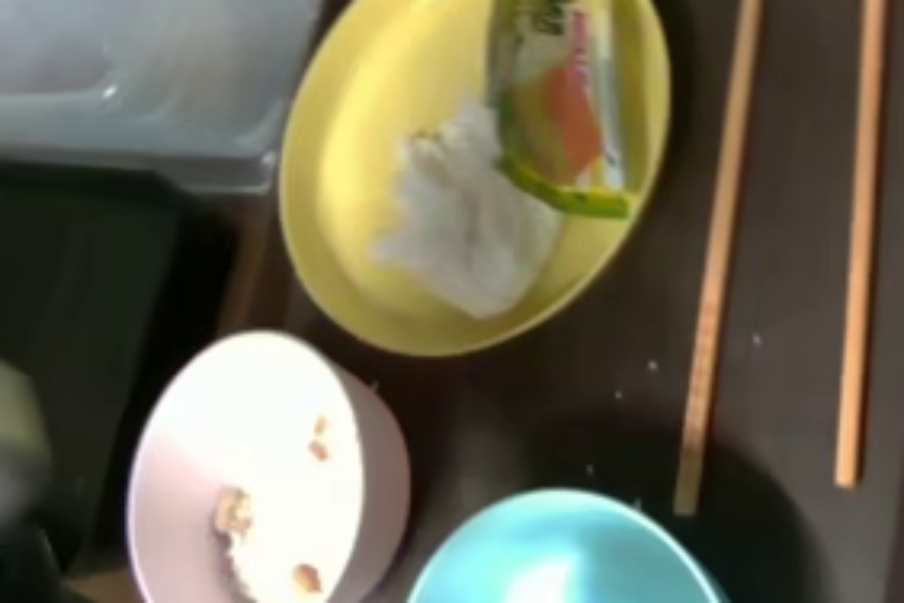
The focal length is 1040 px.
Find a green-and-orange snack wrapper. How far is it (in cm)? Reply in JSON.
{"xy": [565, 40], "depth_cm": 39.3}
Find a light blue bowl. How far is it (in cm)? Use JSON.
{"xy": [629, 588], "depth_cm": 33.7}
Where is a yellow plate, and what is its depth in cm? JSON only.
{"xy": [379, 91], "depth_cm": 46.0}
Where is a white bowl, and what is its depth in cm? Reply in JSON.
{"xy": [181, 457], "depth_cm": 42.9}
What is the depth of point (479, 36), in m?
0.443
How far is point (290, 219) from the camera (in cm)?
44.7
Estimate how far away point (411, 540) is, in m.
0.400
